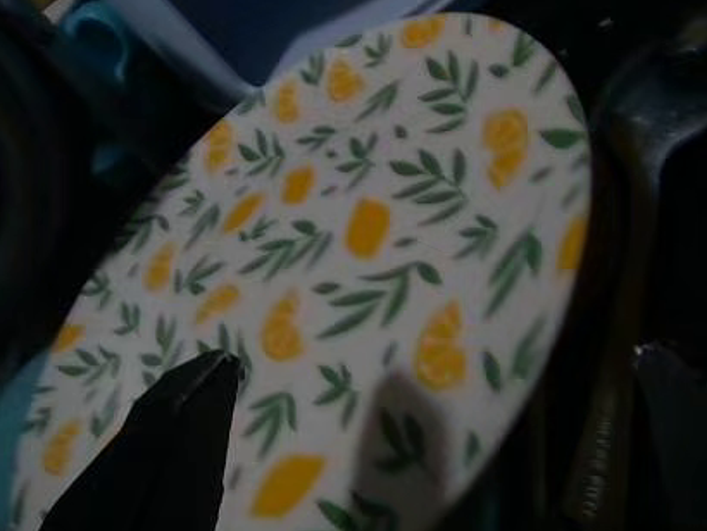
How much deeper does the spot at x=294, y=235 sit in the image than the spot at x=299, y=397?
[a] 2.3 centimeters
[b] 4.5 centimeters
b
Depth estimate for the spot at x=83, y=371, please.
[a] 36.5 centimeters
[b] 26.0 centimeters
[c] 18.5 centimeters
b
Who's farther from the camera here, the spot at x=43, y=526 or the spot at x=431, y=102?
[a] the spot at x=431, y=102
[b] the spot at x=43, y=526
a
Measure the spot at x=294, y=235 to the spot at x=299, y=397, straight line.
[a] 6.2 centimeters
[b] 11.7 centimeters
a
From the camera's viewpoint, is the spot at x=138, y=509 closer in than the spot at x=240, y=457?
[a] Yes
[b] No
a
